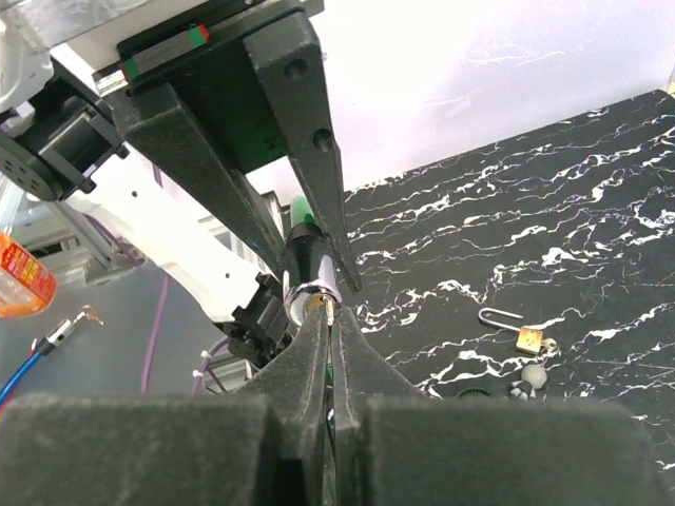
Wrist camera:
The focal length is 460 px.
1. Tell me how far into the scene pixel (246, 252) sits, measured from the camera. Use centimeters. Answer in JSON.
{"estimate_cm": 70.7}
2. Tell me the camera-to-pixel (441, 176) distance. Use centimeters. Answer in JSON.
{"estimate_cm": 76.7}
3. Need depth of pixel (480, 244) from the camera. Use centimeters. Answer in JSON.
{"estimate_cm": 66.1}
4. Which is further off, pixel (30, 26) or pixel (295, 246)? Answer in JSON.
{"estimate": "pixel (295, 246)"}
